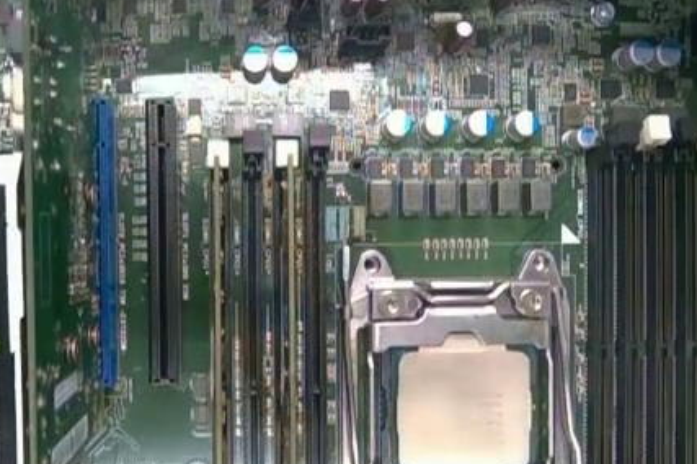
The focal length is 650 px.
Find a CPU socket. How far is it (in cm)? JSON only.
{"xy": [459, 407], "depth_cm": 20.6}
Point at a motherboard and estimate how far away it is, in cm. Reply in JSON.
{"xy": [110, 252], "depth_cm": 20.5}
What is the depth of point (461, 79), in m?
0.21
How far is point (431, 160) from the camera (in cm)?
21.2
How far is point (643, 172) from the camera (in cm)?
20.8
